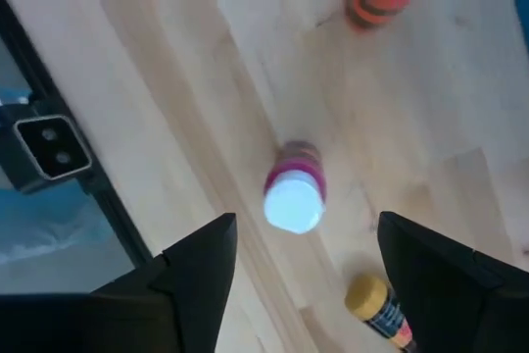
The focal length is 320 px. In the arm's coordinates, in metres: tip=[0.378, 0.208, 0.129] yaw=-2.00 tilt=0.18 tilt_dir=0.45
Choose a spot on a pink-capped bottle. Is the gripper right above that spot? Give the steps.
Pink-capped bottle: pixel (297, 181)
Where the gripper would land: (320, 195)
Offset right in the picture ≈ -0.011 m
Offset up in the picture ≈ 0.006 m
Picture right, in the arm's axes = (cos(yaw), sin(yaw)) = (cos(-2.00), sin(-2.00)) = (-0.416, -0.909)
Picture up, in the arm's axes = (-sin(yaw), cos(yaw)) = (0.909, -0.416)
Move = offset right · picture right + offset up · picture up = -0.011 · (-0.416, -0.909) + 0.006 · (0.909, -0.416) = (0.010, 0.008) m
Target = tip + move = (0.378, 0.208) + (0.010, 0.008) = (0.388, 0.216) m
Distance to move = √(0.010² + 0.008²) = 0.013 m
Lined up (within 0.02 m)? 0.013 < 0.02, so yes
